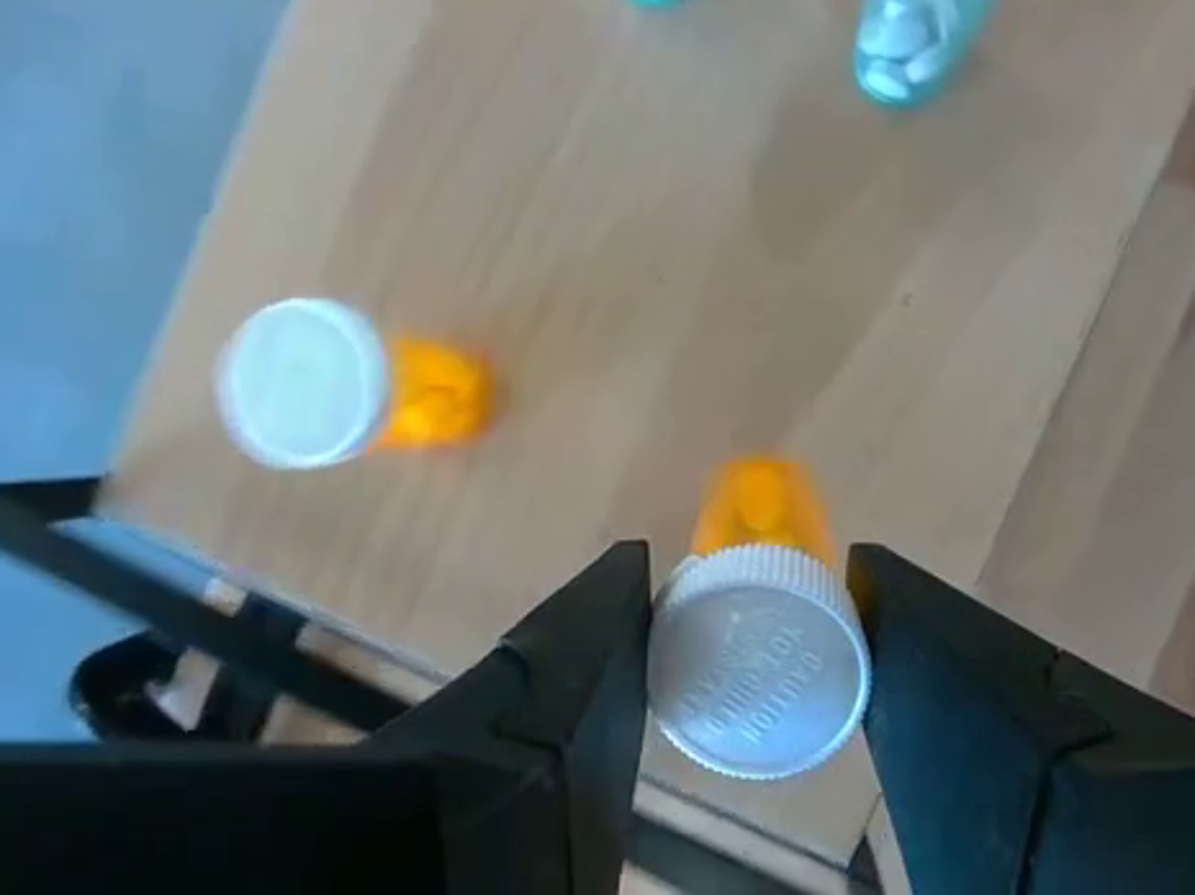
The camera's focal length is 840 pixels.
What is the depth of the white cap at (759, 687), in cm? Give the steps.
Actual span ≈ 2.6 cm
Opposite edges: (759, 546), (759, 777)
Apparent span = 777 - 546 = 231 px
Depth = focal length * actual span / apparent span = 840 * 2.6 / 231 = 9.5 cm
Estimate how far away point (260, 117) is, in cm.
19.7
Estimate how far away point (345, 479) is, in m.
0.20
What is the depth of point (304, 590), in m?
0.20
